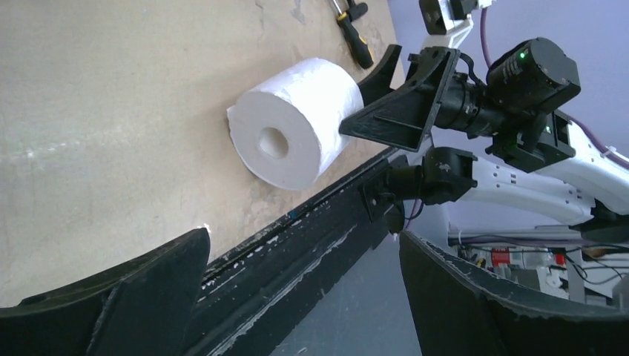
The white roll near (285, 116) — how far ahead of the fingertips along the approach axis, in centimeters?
15.6 cm

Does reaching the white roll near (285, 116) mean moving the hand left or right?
left

